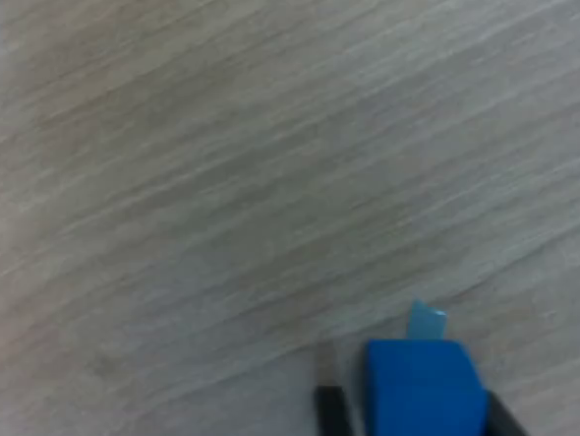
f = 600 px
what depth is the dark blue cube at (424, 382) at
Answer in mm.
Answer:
Roughly 140 mm.
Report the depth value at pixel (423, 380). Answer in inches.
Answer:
Roughly 5.5 in.
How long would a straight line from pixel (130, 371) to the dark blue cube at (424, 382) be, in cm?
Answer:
Roughly 8.0 cm.
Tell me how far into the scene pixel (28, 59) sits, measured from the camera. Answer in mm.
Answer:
Roughly 147 mm.
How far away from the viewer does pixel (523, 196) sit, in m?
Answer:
Roughly 0.153 m.
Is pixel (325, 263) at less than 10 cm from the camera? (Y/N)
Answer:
N.
